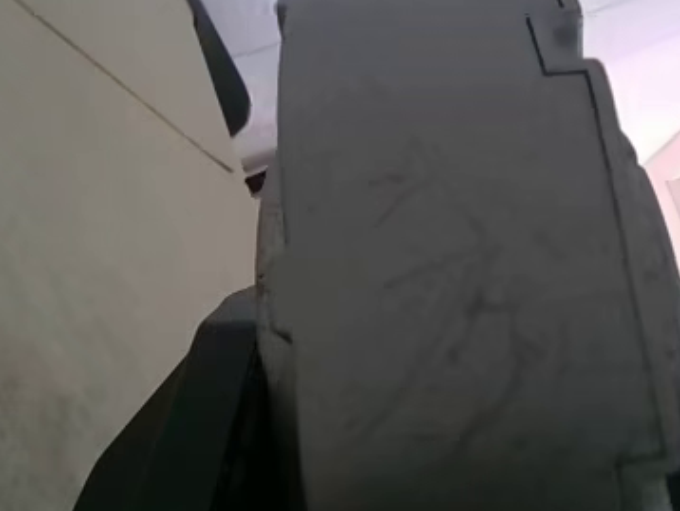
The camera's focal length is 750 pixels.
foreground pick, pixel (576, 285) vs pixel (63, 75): pixel (576, 285)
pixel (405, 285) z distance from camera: 2.6 inches
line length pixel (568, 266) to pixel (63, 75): 12.5 inches
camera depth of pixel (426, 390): 2.5 inches
